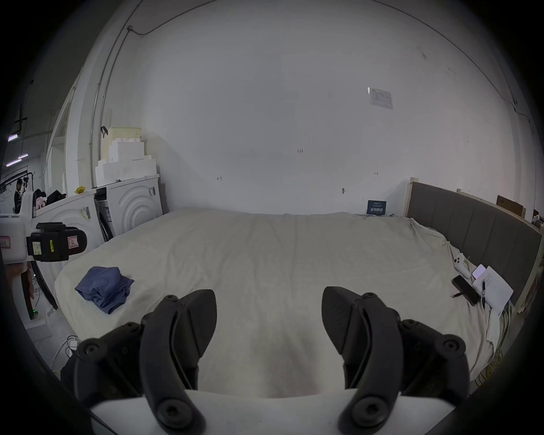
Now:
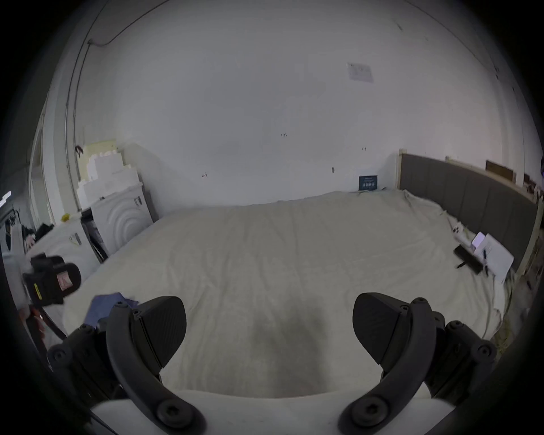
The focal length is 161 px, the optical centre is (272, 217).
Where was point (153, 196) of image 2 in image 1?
[167, 190]
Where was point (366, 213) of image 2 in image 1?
[369, 236]
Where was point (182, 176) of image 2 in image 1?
[198, 175]
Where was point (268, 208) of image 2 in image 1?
[274, 218]
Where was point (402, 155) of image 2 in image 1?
[413, 184]
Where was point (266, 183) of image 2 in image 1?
[276, 195]
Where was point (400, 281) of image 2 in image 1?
[390, 303]
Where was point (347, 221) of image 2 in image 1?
[348, 240]
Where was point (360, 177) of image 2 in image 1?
[369, 202]
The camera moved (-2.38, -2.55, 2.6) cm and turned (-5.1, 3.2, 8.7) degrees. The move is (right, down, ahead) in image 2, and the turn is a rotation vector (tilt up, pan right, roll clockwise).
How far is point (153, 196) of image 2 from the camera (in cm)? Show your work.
Same point in image 1: (167, 190)
Lens distortion: too large to triangulate
Depth: about 124.9 cm
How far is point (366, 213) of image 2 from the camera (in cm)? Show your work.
Same point in image 1: (369, 236)
Lens distortion: too large to triangulate
Depth: about 75.4 cm
